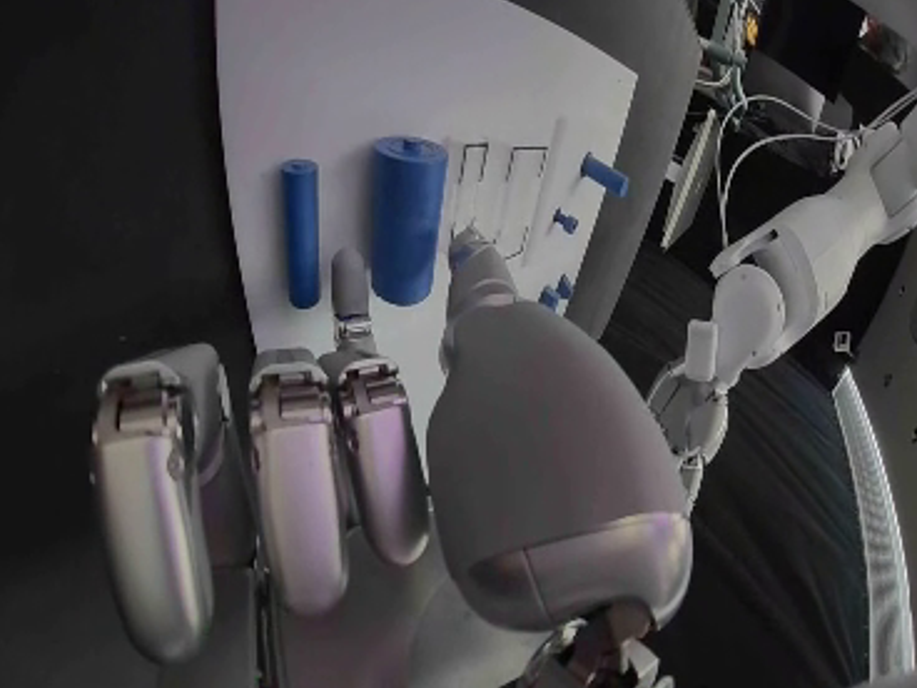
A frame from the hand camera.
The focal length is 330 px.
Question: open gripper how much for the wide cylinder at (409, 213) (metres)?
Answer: 0.030 metres

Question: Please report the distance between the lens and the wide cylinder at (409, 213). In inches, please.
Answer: 5.5 inches

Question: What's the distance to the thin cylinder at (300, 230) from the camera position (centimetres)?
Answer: 12.1 centimetres

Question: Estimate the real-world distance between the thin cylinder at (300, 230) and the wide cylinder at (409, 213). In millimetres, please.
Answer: 46 millimetres

